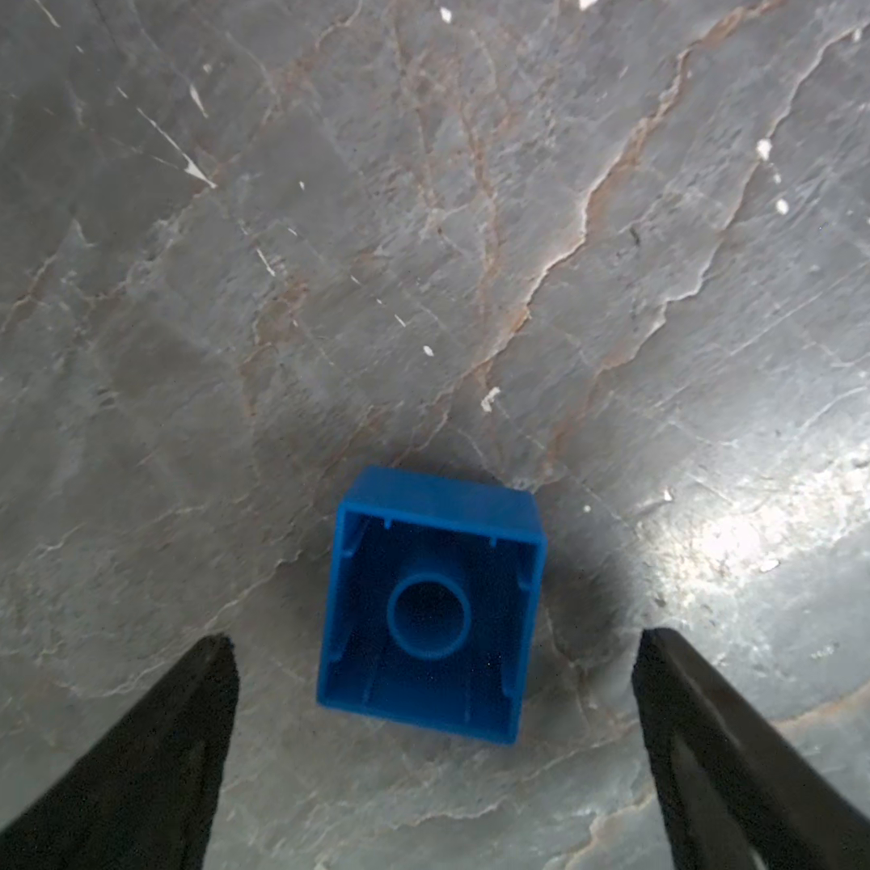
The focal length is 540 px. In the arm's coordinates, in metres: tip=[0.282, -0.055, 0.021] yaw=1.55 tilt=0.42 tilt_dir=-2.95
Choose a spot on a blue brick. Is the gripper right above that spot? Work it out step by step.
Blue brick: at (431, 606)
Going straight down, the gripper lands at: (437, 671)
Error right in the picture ≈ 0.000 m
Error up in the picture ≈ 0.013 m
Picture right, in the arm's axes = (cos(yaw), sin(yaw)) = (cos(1.55), sin(1.55)) = (0.021, 1.000)
Picture up, in the arm's axes = (-sin(yaw), cos(yaw)) = (-1.000, 0.021)
Move = error right × picture right + error up × picture up = 0.000 × (0.021, 1.000) + 0.013 × (-1.000, 0.021) = (-0.013, 0.000) m
New position = tip + move = (0.282, -0.055) + (-0.013, 0.000) = (0.269, -0.055) m
Distance to move = √((-0.013)² + 0.000²) = 0.013 m
Lined up (within 0.02 m)? 0.013 < 0.02, so yes
